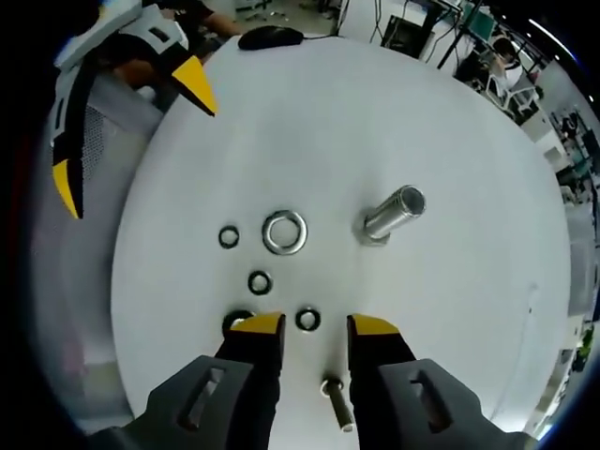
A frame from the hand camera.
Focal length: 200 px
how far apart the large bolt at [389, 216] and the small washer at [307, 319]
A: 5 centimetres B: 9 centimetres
B

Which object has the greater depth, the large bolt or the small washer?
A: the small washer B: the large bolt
A

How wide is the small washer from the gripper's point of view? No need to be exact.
2 centimetres

